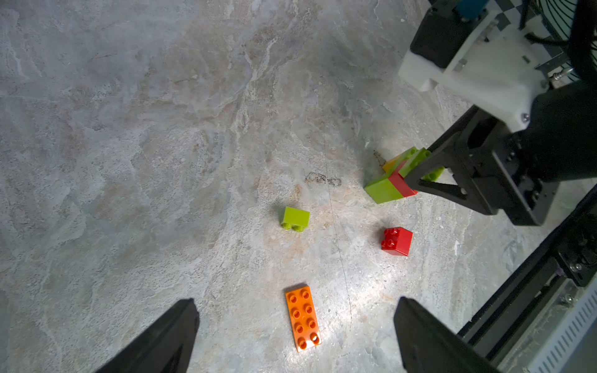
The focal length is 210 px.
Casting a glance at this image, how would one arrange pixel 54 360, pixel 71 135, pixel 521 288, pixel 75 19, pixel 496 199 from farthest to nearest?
pixel 521 288, pixel 75 19, pixel 71 135, pixel 54 360, pixel 496 199

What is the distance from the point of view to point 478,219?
34.4 centimetres

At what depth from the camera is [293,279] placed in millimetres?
274

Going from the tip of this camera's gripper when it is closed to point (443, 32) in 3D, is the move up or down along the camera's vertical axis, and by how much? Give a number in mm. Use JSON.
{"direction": "up", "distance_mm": 155}

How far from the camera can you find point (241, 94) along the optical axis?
316 mm

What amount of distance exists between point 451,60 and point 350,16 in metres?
0.320

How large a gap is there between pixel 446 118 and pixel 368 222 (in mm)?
244

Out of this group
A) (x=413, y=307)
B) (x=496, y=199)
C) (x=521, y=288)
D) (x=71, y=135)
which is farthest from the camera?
(x=521, y=288)

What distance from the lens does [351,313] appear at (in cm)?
27.9

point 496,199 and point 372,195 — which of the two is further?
point 372,195

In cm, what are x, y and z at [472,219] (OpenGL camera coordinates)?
(29.0, -4.5, -34.1)

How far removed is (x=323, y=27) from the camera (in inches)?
14.62

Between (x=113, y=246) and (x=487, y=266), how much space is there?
524mm

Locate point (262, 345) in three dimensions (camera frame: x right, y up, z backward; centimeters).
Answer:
(-3.9, -17.5, -25.2)

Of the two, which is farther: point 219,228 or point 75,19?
point 75,19

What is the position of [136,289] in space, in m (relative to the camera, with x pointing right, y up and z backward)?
(-0.182, -0.107, -0.241)

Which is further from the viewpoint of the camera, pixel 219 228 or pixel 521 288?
pixel 521 288

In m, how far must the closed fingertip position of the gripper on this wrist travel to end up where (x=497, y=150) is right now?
0.169

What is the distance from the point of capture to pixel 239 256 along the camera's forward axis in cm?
26.8

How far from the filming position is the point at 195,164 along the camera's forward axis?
282 mm

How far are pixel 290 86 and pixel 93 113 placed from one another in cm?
27.0

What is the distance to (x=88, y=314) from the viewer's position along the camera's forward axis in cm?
22.8

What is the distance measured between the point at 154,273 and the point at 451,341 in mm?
286

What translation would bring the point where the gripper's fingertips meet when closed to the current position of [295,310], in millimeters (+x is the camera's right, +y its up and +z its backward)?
(1, -87, -158)

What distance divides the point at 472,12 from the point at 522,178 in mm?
115

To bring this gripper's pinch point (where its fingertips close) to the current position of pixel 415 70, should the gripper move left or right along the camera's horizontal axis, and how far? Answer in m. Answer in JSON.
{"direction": "right", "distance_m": 0.100}

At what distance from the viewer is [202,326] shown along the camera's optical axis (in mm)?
245
